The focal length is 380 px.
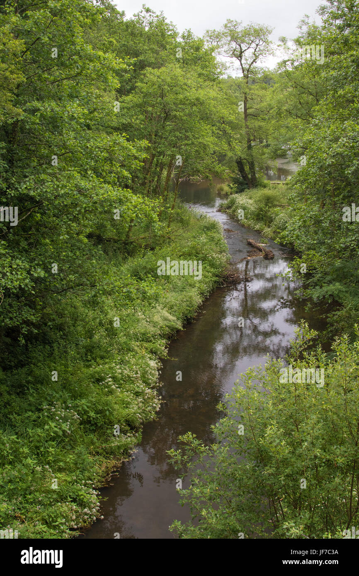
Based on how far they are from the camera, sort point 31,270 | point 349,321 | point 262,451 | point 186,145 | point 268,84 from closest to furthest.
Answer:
1. point 262,451
2. point 31,270
3. point 349,321
4. point 186,145
5. point 268,84

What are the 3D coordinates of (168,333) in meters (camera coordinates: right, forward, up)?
(-0.38, 13.59, -1.62)

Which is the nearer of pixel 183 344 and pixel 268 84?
pixel 183 344

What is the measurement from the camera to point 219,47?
32.9m

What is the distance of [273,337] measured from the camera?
13930 mm

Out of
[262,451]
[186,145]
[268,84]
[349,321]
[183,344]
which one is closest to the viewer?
[262,451]

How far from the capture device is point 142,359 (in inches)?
443

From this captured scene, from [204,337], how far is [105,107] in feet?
27.3

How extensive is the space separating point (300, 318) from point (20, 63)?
12439 millimetres

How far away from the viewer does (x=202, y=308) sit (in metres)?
16.3

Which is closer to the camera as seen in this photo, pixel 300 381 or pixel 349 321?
pixel 300 381

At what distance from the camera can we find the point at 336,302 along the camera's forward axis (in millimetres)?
15812

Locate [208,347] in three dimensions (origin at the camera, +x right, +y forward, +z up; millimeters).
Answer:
(1011, 13383, -2088)

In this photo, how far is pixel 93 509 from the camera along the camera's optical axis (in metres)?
6.74

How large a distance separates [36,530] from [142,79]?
2149 centimetres

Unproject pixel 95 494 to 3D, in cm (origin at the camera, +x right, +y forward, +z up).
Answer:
(-155, 702, -381)

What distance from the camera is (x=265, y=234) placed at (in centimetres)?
2658

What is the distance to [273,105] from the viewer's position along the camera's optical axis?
89.8 feet

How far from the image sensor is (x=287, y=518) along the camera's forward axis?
4.11 metres

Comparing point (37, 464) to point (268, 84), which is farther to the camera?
point (268, 84)

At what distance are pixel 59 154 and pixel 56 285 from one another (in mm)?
2832

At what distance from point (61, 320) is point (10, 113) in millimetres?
4482

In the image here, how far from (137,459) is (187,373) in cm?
375
